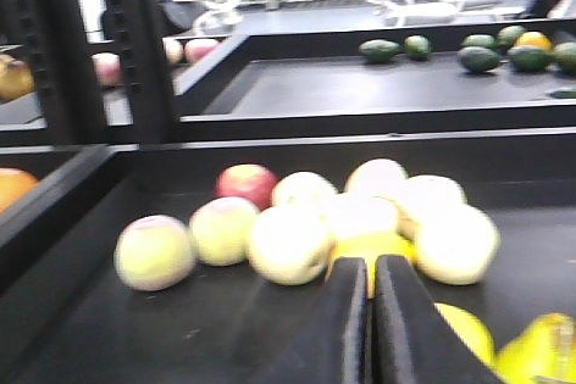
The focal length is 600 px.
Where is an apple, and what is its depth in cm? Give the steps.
Pixel: (153, 254)
Opposite edges: (141, 218), (164, 288)
Size in pixels = √((164 − 141)² + (288 − 218)²) = 74 px
Real size ≈ 8.0 cm
Depth = focal length × real size ÷ size in pixels = 600 × 8.0 ÷ 74 = 64.9 cm
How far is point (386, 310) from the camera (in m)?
0.096
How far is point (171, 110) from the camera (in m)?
0.914
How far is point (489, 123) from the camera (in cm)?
92.4
